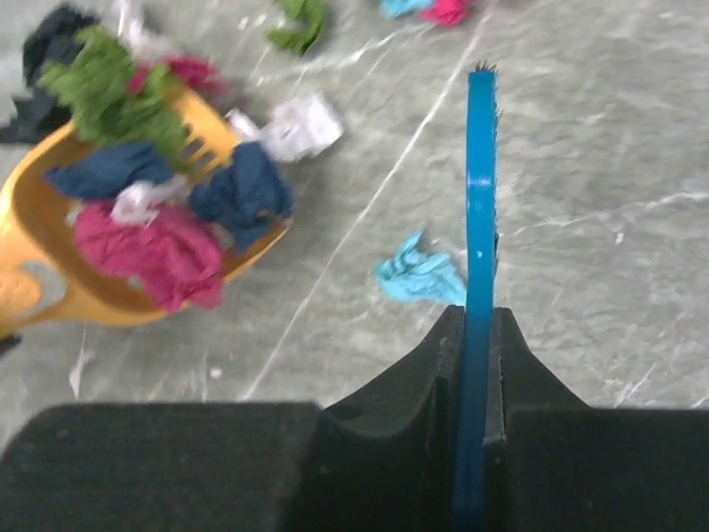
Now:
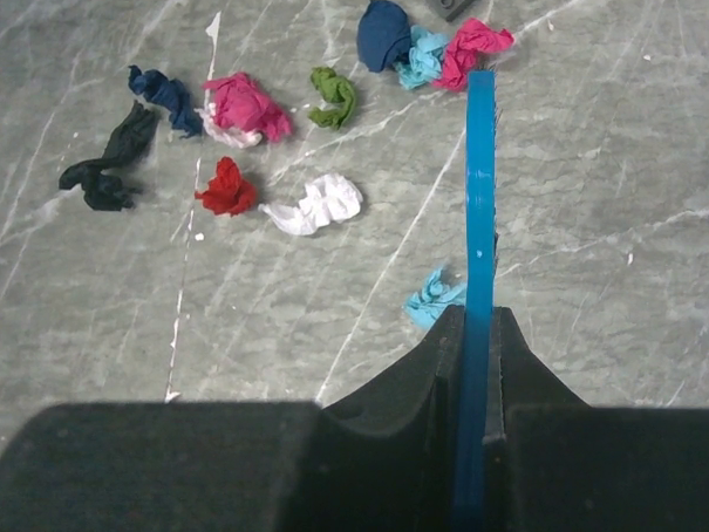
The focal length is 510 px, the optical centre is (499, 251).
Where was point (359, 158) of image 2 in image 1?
[325, 95]
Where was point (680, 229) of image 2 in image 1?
[673, 211]
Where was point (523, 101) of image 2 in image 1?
[525, 48]
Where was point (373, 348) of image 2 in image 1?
[333, 315]
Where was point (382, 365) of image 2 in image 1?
[344, 335]
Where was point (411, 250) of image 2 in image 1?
[383, 209]
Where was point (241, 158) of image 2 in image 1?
hidden
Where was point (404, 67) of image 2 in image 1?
out of view
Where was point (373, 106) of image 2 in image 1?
[346, 30]
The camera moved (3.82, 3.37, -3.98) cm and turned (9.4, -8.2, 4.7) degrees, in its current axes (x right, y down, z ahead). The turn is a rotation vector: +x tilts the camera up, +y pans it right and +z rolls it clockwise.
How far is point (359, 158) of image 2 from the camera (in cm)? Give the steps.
Same point in image 1: (325, 95)
Lens distortion: small
Without the rotation = (325, 95) rotated by (-9.4, 8.2, -4.7) degrees = (400, 198)
Disparity in x = 400 - 359 = 41 px
Pixels from centre = 400 - 499 = -99 px
Depth = (focal length * move right - pixels from centre * move ahead) / disparity = (510 * 3.82 - (-99) * (-3.98)) / 41 = (1948.2 - 394.02) / 41 = 1554.18 / 41 = 37.9 cm
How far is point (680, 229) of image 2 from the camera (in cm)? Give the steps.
Same point in image 1: (673, 211)
Lens distortion: small
Without the rotation = (673, 211) rotated by (-9.4, 8.2, -4.7) degrees = (758, 277)
Disparity in x = 758 - 680 = 78 px
Pixels from centre = 758 - 499 = 259 px
Depth = (focal length * move right - pixels from centre * move ahead) / disparity = (510 * 3.82 - 259 * (-3.98)) / 78 = (1948.2 - (-1030.82)) / 78 = 2979.02 / 78 = 38.2 cm
